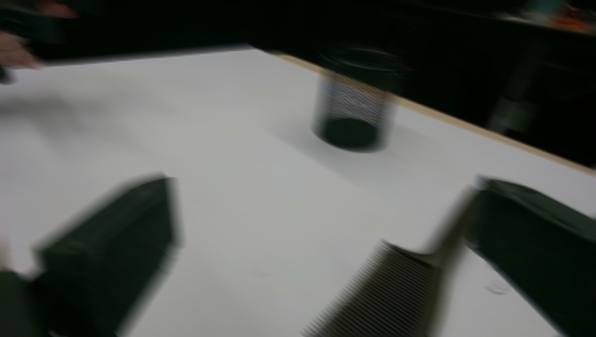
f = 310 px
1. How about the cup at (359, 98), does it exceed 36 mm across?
yes
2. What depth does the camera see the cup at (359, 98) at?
326 mm
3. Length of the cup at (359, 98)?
125 mm
